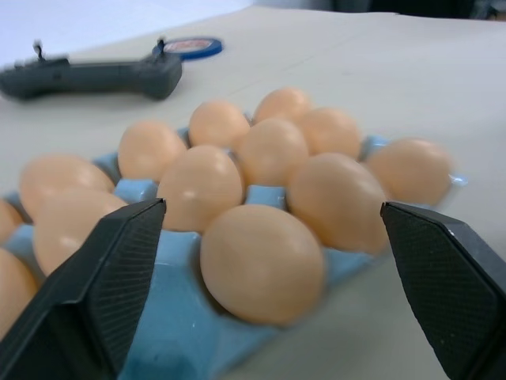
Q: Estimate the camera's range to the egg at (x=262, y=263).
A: About 105 mm.
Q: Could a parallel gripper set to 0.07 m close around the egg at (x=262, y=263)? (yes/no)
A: yes
